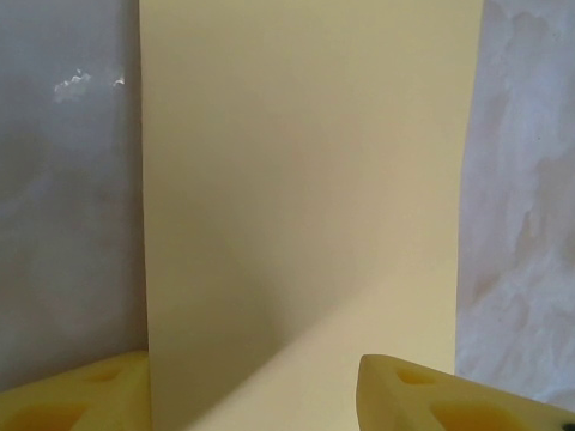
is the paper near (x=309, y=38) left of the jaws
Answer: nope
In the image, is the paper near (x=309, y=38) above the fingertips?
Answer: Yep.
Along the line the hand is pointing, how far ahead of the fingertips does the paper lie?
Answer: 3.4cm or so.
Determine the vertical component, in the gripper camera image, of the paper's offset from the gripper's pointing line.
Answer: Should be 6.0cm up.
